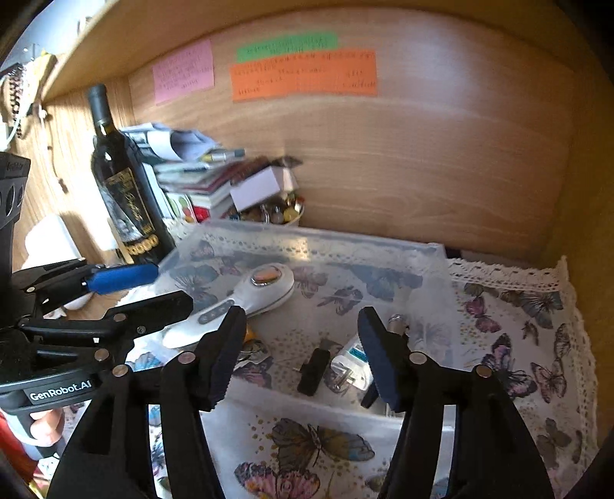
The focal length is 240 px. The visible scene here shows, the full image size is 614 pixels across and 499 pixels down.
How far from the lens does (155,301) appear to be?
10.8cm

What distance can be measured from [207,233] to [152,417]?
0.807 ft

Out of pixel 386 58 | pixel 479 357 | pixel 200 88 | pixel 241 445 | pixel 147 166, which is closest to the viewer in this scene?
pixel 241 445

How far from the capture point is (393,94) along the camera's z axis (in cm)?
22.6

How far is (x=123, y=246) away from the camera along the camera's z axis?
317mm

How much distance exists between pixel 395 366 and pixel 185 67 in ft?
1.49

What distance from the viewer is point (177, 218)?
0.31 meters

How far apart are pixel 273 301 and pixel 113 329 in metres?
0.16

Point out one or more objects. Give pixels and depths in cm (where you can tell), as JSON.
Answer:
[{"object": "dark wine bottle", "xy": [123, 192], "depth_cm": 22.3}, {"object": "metal connector", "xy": [397, 323], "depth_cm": 20.6}, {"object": "white plug adapter", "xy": [347, 370], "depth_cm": 16.5}, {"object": "clear plastic bin", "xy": [307, 238]}]

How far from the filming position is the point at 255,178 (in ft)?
0.94

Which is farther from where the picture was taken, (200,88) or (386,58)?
(200,88)

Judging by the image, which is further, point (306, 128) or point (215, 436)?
point (306, 128)

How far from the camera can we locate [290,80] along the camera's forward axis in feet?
0.83

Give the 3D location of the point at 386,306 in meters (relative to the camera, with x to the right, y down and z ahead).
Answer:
(0.089, 0.055, 0.236)

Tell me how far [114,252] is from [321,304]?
16.37 inches

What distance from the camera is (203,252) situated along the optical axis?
0.31 m

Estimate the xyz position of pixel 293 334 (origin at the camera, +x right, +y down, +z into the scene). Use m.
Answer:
(-0.008, 0.077, 0.218)

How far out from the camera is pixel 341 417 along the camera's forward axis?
0.15 metres
